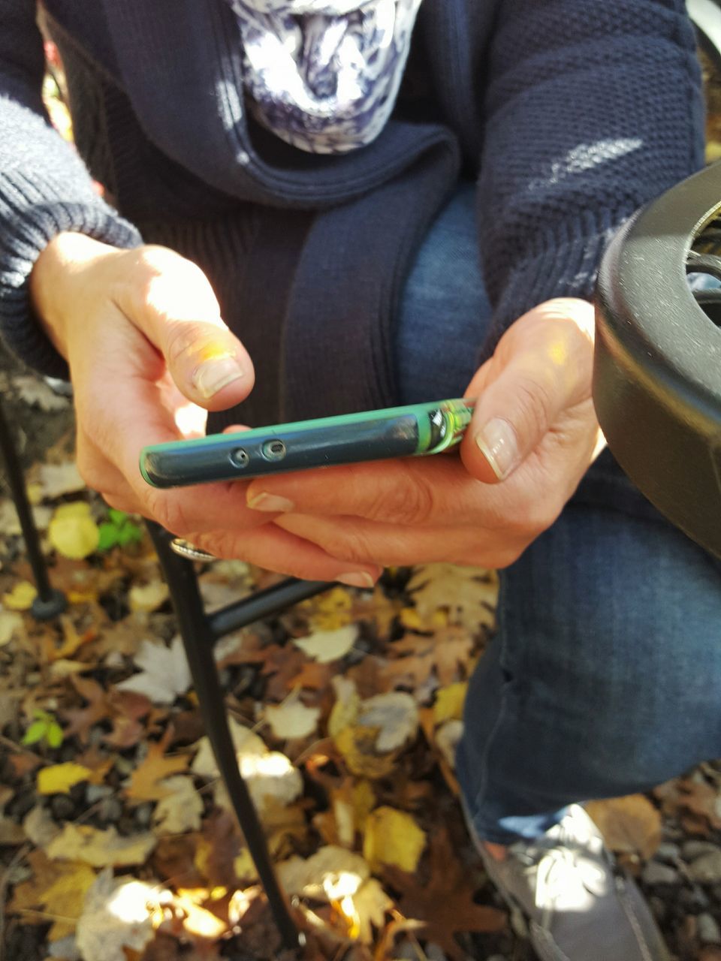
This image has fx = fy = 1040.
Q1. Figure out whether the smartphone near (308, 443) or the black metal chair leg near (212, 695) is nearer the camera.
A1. smartphone

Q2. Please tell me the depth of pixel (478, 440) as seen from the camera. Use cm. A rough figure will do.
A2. 48

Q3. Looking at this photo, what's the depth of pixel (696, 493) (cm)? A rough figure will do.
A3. 33

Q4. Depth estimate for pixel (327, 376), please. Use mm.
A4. 674

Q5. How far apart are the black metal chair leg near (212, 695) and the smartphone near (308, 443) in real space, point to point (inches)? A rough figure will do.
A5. 14

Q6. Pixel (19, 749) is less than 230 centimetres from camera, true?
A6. yes

